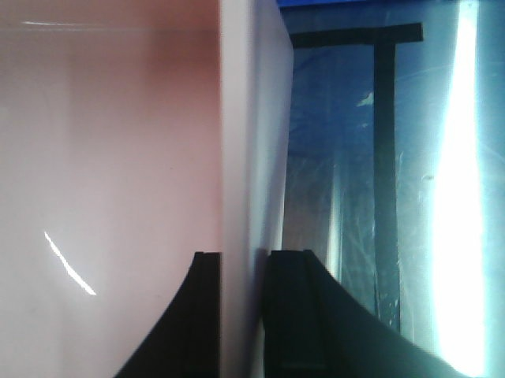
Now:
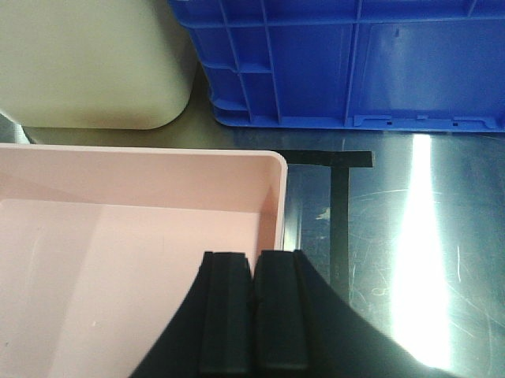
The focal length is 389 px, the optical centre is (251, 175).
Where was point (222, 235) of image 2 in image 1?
hidden
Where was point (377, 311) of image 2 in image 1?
[427, 198]
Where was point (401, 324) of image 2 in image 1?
[455, 210]
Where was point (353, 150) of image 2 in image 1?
[399, 23]
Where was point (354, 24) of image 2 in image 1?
out of view
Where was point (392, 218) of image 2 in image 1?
[446, 97]
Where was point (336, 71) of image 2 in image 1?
out of view
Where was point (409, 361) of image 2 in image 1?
on the gripper
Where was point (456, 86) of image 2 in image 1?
out of view
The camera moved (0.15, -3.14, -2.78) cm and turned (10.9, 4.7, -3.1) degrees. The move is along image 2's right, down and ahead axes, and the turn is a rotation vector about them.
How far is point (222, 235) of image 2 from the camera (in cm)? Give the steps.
Match in image 1: hidden, so can't triangulate
Depth: about 35.8 cm
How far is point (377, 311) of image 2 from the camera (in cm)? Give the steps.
Match in image 1: (427, 198)
Lens distortion: small
Without the rotation = (427, 198) rotated by (-10.9, -4.7, 3.1) degrees = (391, 281)
Shift in y = 281 - 311 = -30 px
Pixels from centre = 281 - 175 = 106 px
Depth = (focal length * move down - pixels from centre * move ahead) / shift = (389 * (-3.14) - 106 * (-2.78)) / (-30) = (-1221.46 - (-294.68)) / (-30) = -926.78 / (-30) = 30.9 cm
